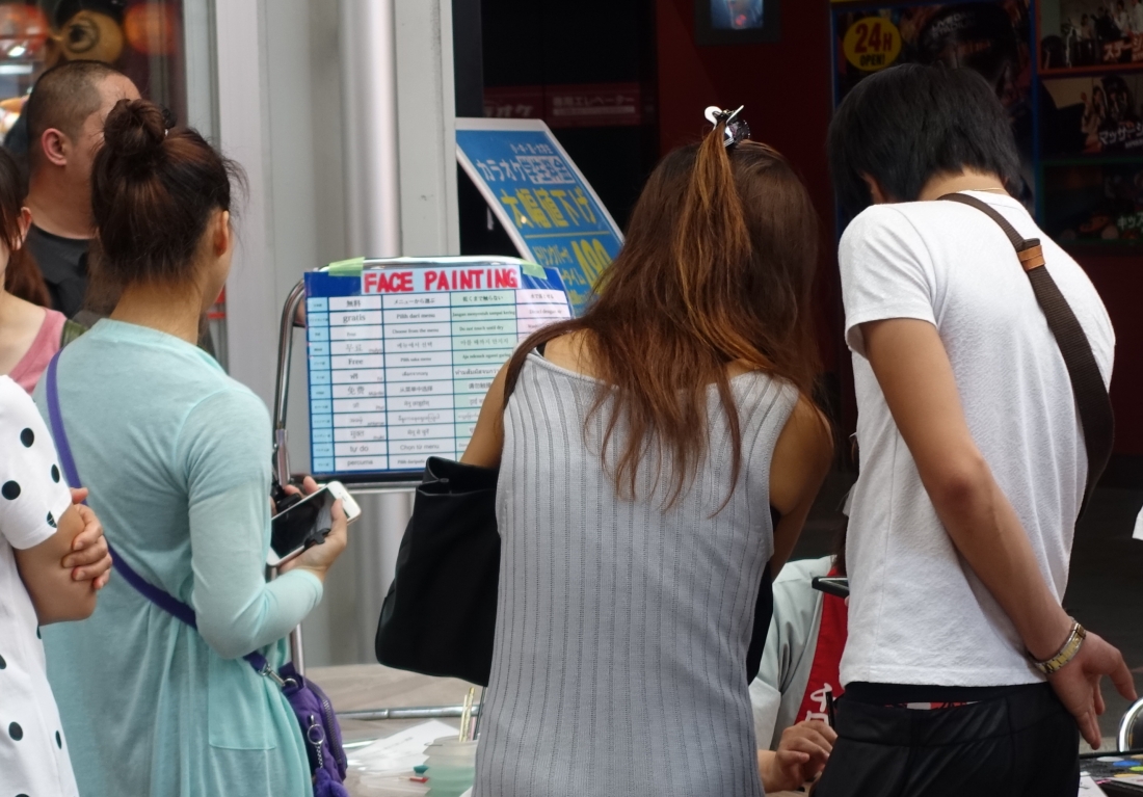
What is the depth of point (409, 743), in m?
6.344
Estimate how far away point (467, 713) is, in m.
5.527
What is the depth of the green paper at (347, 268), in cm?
606.2
